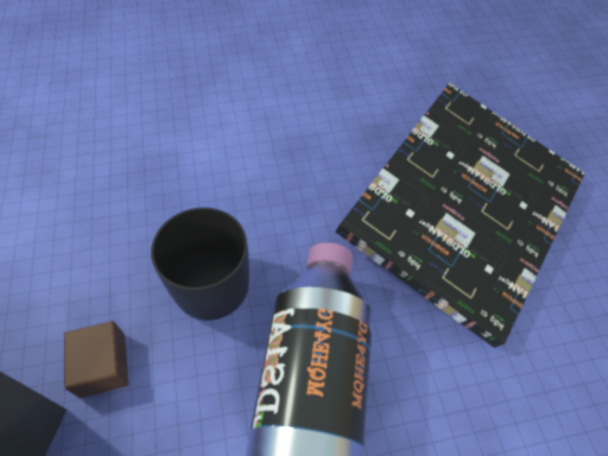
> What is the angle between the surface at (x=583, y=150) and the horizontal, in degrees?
0 deg.
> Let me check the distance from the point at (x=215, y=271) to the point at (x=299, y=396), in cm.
13.1 cm.
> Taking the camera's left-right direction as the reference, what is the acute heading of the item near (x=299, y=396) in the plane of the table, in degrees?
82 deg.
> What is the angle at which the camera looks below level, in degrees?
58 deg.
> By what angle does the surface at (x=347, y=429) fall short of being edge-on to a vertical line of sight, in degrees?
50 deg.
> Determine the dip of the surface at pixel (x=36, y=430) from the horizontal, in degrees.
90 deg.
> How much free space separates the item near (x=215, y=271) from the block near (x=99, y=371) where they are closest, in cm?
3.8 cm.
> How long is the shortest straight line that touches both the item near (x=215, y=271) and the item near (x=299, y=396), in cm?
2.5 cm.
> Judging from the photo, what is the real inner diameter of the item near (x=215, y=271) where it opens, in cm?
5.7 cm.
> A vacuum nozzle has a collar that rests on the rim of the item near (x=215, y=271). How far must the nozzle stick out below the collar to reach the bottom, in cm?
4.9 cm.
